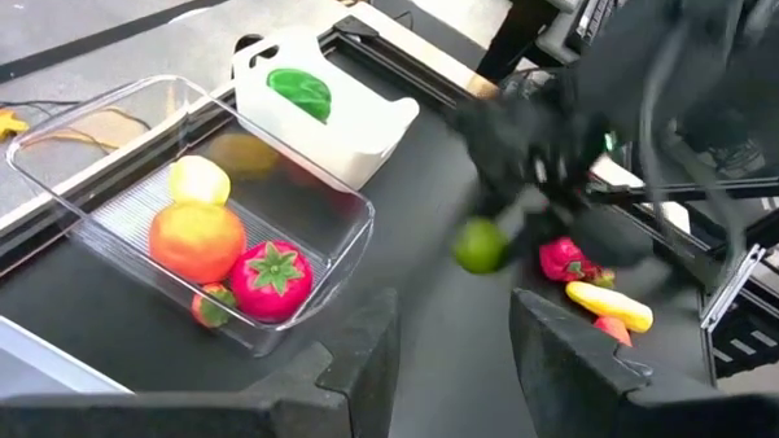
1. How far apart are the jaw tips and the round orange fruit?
11.8 inches
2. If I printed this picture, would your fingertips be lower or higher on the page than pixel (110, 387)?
higher
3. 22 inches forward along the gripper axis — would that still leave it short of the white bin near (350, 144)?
no
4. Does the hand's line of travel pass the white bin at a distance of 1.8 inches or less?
no
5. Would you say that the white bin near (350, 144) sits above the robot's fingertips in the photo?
yes
